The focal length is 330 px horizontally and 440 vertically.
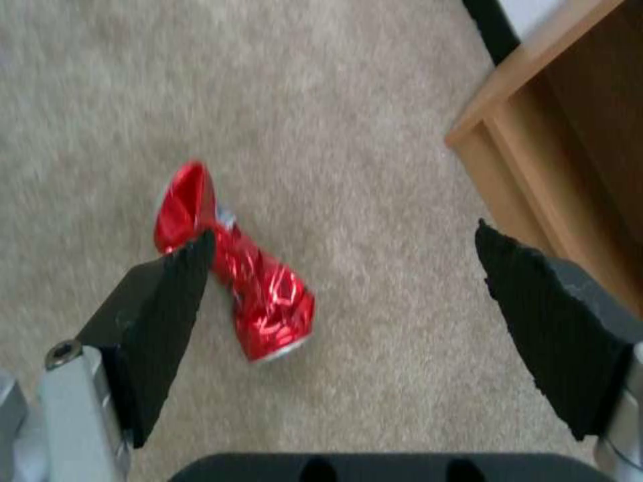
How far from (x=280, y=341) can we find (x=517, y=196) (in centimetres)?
40.5

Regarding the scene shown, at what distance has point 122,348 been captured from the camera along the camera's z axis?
70mm

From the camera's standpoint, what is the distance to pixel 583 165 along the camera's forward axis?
58.3 cm

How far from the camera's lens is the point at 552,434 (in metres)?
0.43

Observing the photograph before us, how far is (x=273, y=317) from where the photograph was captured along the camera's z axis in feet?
0.74

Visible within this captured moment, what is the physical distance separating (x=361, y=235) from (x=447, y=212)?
0.16 m

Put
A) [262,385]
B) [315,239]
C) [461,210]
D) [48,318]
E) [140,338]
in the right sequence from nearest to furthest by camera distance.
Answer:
1. [140,338]
2. [48,318]
3. [262,385]
4. [315,239]
5. [461,210]

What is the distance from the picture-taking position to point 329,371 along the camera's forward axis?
0.28m

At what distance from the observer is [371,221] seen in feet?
1.20

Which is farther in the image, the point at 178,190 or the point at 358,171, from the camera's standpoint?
the point at 358,171

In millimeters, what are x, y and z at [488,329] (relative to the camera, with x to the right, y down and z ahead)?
(216, 83, 420)

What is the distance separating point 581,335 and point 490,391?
35.3 cm

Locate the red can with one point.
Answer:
(234, 268)

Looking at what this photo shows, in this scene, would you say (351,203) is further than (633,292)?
No

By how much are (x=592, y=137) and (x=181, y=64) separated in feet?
2.33

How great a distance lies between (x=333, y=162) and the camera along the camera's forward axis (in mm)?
358

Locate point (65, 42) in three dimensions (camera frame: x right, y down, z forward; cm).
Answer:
(-18.6, -11.0, 23.6)

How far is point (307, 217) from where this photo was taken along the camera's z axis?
321 mm
